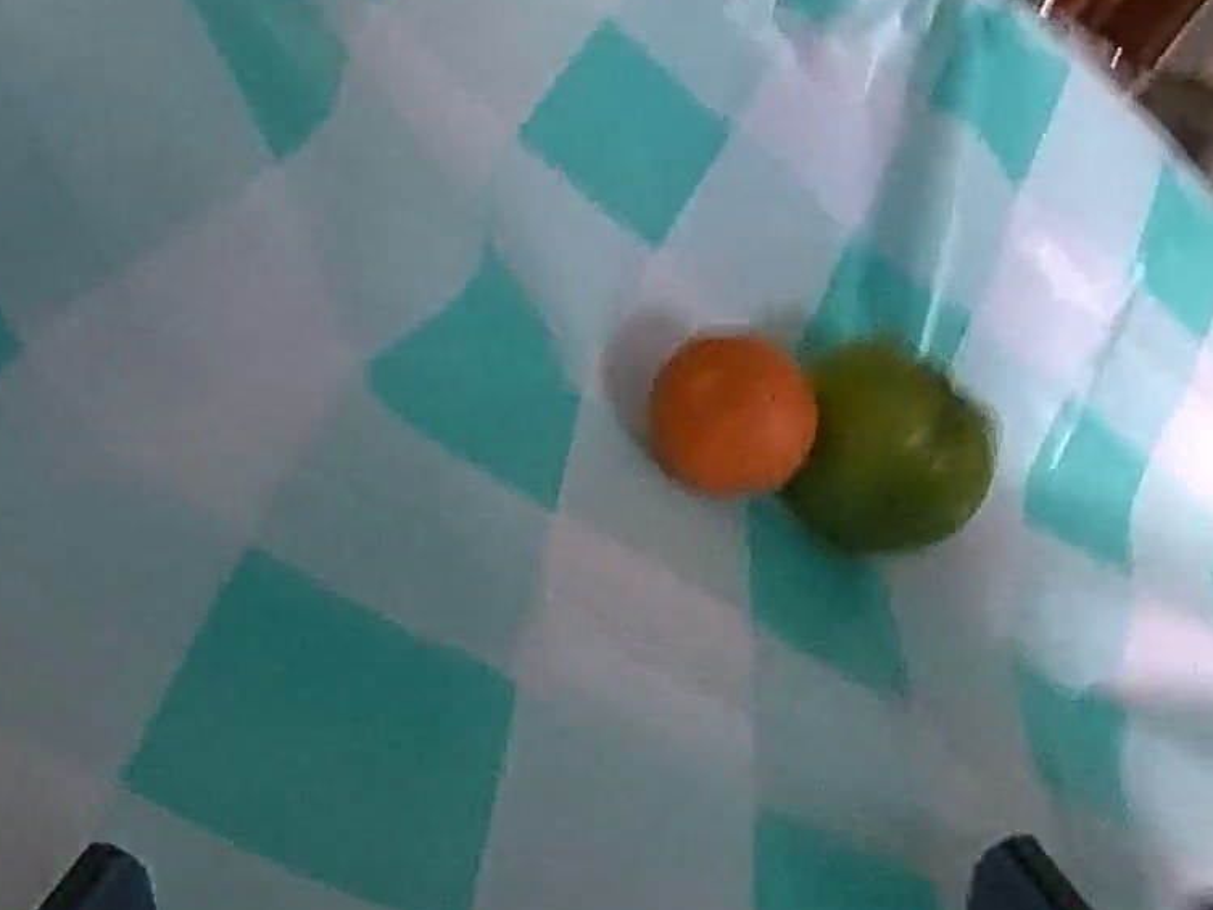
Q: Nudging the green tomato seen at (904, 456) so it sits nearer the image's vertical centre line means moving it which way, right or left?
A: left
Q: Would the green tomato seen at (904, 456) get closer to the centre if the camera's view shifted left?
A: no
